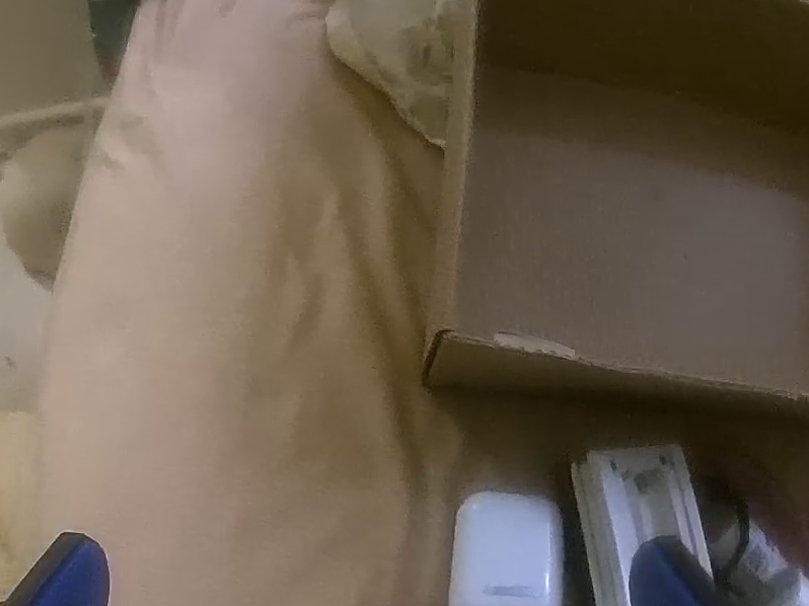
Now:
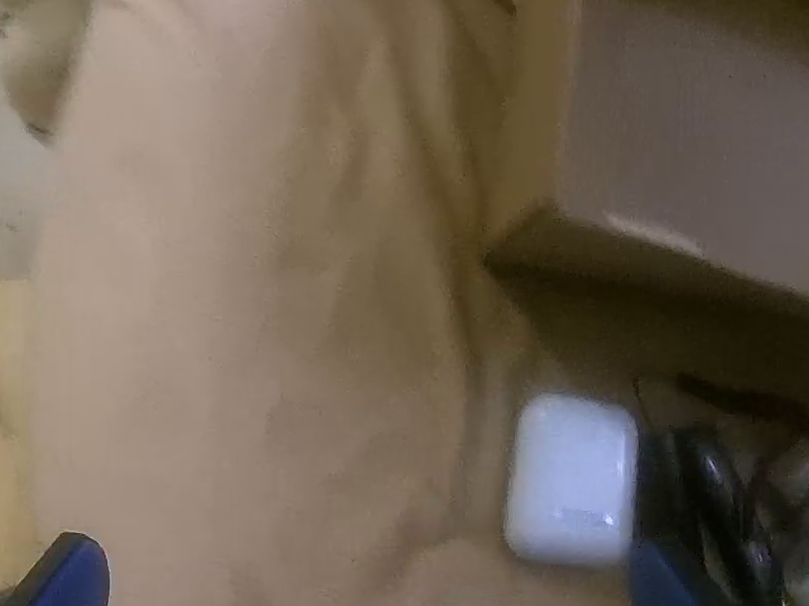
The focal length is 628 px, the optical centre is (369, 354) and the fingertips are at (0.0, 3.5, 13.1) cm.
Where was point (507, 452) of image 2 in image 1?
[448, 543]
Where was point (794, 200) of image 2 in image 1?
[702, 297]
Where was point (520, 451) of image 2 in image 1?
[459, 540]
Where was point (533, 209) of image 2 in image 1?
[437, 336]
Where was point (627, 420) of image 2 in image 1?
[552, 508]
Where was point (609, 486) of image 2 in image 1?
[540, 566]
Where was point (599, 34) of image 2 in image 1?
[493, 172]
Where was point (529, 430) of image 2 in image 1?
[466, 522]
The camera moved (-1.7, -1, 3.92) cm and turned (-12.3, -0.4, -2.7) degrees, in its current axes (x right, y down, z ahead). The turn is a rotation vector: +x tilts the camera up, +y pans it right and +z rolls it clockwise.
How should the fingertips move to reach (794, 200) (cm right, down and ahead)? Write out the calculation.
Same point in image 1: (702, 297)
Lens distortion: too large to triangulate
Estimated depth ≈ 22.6 cm
Right of the camera ≈ 18.9 cm
Down from the camera ≈ -6.9 cm
From the fingertips = (right, down, depth) − fingertips = (18.9, -6.9, 22.6) − (0.0, 3.5, 13.1) = (18.9, -10.4, 9.5) cm
Is that point where the fingertips would close? no
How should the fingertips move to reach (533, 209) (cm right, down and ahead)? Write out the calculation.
Same point in image 1: (437, 336)
Lens distortion: too large to triangulate
Estimated depth ≈ 14.3 cm
Right of the camera ≈ 3.9 cm
Down from the camera ≈ -3.5 cm
From the fingertips = (right, down, depth) − fingertips = (3.9, -3.5, 14.3) − (0.0, 3.5, 13.1) = (3.9, -7.0, 1.2) cm
Is that point where the fingertips would close? no
